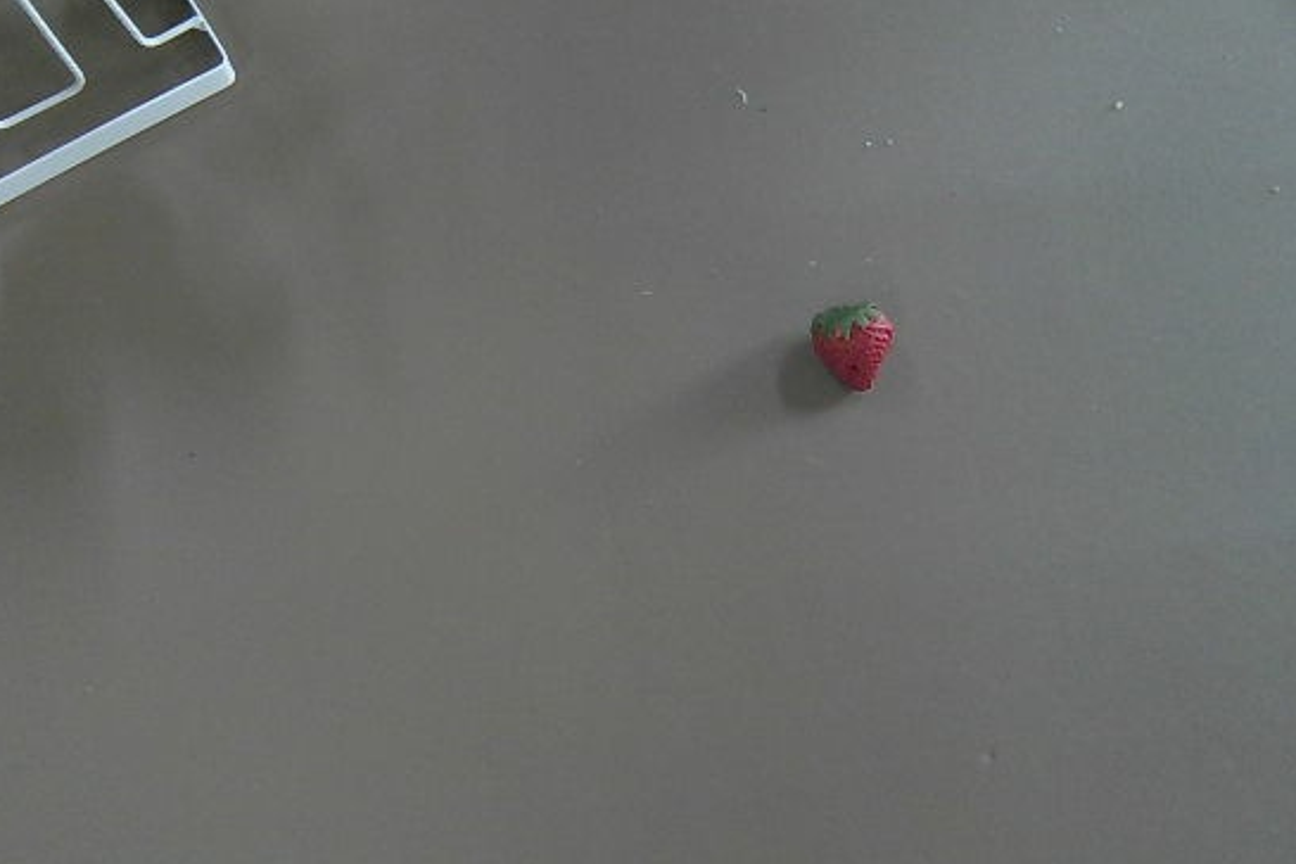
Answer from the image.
the strawberry measured width: 1.2 inches
depth at the strawberry: 17.6 inches
